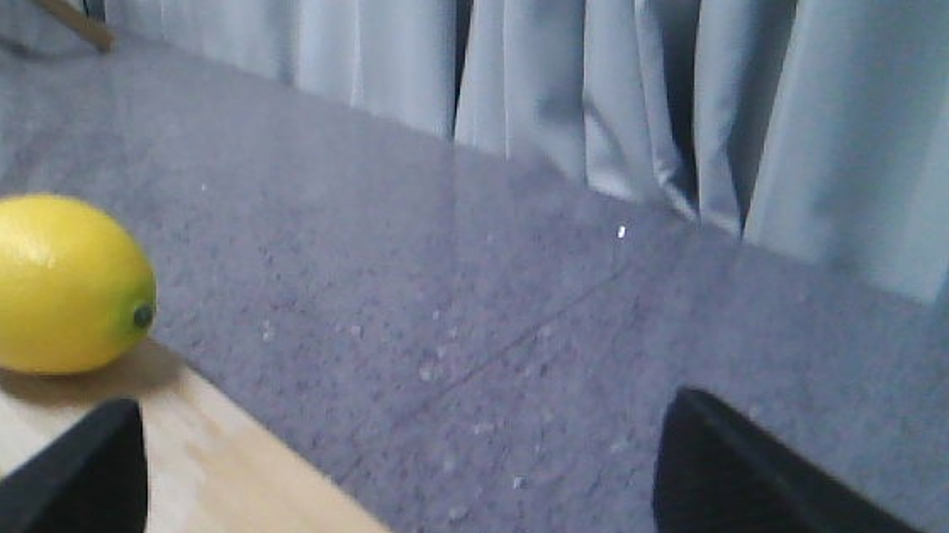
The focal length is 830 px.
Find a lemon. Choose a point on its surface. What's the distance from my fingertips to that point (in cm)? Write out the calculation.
Where the fingertips would meet: at (417, 452), depth ≈ 11.7 cm
Lemon: at (41, 282), depth ≈ 28.1 cm
Forward = object depth − fingertip depth = 28.1 − 11.7 = 16.4 cm
Right of the fingertips ≈ -12.6 cm
Down from the fingertips ≈ -1.3 cm
Distance = √(forward² + right² + down²) = √(16.4² + (-12.6)² + (-1.3)²) = 20.7 cm
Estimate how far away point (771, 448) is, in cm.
9.7
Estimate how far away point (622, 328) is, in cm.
40.5
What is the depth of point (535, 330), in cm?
40.0
